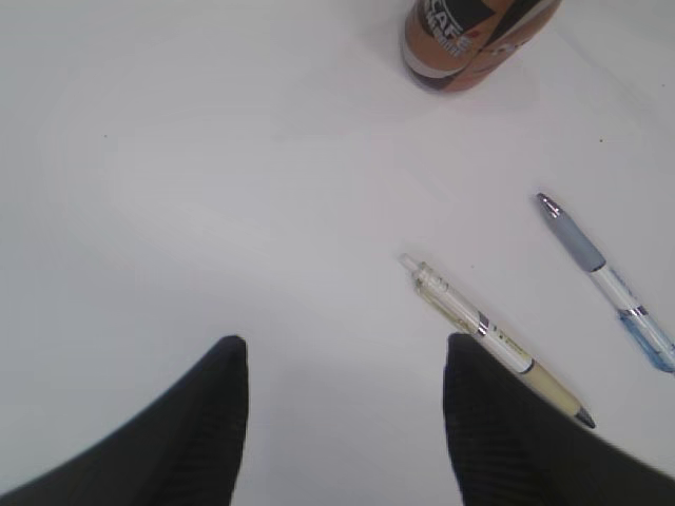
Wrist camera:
**Tell me the distance from the camera to point 635,133. Report lengths in cm.**
33.4 centimetres.

**Give the depth of point 454,275 relative to the camera. Report lengths in cm.**
30.6 centimetres.

**Between point 454,275 and point 635,133, what's the distance? Report lengths in cm.**
15.3 centimetres.

